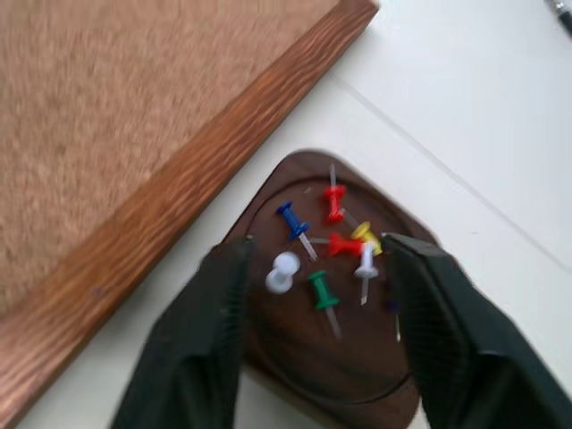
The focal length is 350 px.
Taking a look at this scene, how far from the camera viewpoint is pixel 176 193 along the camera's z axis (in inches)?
4.39

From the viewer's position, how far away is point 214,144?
4.89 inches

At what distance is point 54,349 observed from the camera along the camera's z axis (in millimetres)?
84

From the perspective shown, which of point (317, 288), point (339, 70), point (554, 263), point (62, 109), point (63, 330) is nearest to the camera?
point (63, 330)

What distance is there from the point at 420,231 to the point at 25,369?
157 millimetres

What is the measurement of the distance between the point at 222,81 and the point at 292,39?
4.9 cm

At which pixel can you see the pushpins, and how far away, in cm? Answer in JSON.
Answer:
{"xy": [343, 244], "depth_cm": 14.3}

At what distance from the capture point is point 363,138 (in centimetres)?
18.1

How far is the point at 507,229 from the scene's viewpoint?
0.206 m

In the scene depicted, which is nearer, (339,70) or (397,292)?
(397,292)

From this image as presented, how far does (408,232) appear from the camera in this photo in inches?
6.42

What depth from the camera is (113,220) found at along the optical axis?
0.336 feet

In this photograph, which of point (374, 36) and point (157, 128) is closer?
point (157, 128)

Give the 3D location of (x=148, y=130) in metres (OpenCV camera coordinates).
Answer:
(-0.045, -0.028, 0.118)

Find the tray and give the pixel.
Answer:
(357, 357)

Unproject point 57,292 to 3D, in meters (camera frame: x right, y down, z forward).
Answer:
(-0.058, 0.020, 0.090)

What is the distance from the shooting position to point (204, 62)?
0.454 ft

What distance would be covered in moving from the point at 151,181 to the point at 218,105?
0.042m
